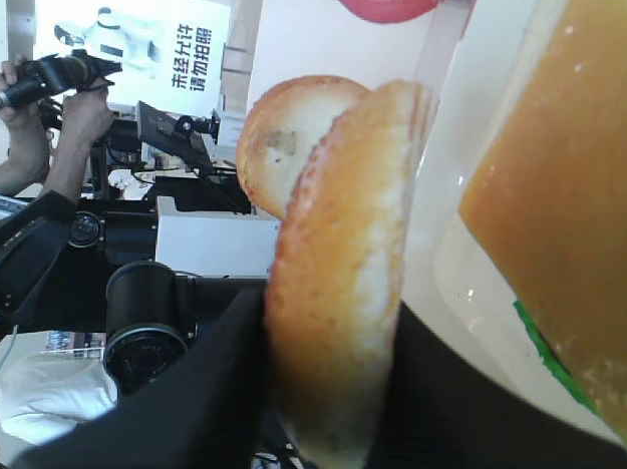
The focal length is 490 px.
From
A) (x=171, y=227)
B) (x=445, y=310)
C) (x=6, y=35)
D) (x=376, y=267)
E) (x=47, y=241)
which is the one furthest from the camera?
(x=6, y=35)

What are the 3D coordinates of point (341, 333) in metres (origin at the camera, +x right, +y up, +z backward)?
(0.005, -0.017, -0.086)

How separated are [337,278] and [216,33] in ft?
9.525

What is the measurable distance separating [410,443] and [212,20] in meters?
2.919

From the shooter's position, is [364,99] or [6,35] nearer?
[364,99]

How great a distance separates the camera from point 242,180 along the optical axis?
28.2 cm

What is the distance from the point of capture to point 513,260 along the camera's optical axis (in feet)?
0.498

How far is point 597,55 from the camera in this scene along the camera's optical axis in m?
0.121

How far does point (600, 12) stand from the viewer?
12.0 cm

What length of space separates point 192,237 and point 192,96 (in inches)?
82.28

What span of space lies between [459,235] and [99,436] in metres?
0.218

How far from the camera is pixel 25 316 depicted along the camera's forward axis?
1.134 feet

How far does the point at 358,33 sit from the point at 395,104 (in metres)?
0.311

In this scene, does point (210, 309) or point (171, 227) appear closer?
point (210, 309)

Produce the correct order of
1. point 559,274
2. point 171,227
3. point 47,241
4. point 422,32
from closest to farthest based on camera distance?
point 559,274, point 422,32, point 47,241, point 171,227

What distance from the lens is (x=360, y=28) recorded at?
1.231ft

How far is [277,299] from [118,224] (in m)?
0.880

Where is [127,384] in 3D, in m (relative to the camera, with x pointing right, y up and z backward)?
(-0.142, -0.115, -0.384)

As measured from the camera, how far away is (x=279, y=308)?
9.4cm

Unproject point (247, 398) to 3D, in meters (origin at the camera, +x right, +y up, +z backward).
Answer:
(-0.012, -0.031, -0.094)

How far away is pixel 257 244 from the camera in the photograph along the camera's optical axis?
970 millimetres

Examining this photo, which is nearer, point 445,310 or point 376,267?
point 376,267

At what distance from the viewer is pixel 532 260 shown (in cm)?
14.4
